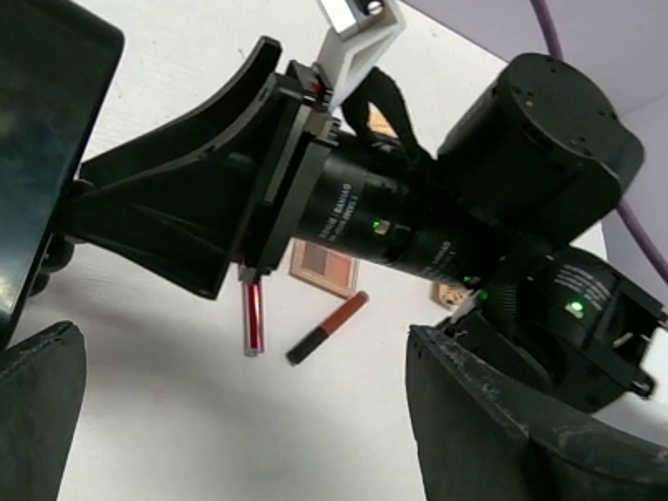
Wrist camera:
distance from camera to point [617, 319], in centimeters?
31.8cm

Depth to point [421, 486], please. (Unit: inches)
23.5in

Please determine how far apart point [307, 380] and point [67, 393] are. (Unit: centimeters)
42.6cm

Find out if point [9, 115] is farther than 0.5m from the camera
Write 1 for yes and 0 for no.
0

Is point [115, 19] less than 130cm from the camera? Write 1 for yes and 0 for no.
1

